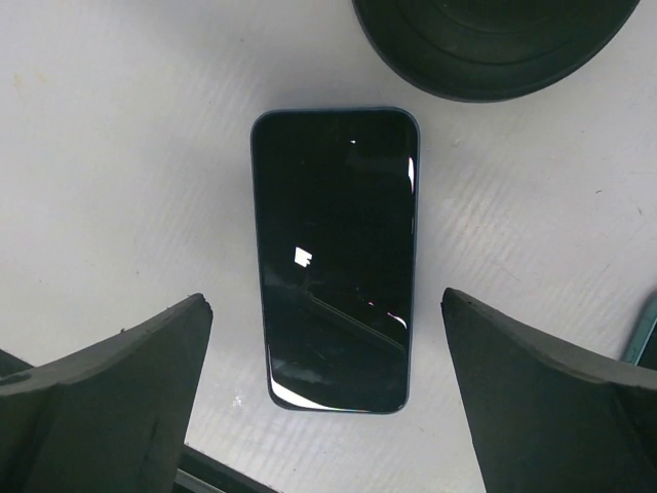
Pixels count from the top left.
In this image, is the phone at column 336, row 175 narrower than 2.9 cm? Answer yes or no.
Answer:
No
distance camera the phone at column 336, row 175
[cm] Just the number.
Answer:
17.5
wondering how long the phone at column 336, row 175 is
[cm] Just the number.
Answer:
14.3
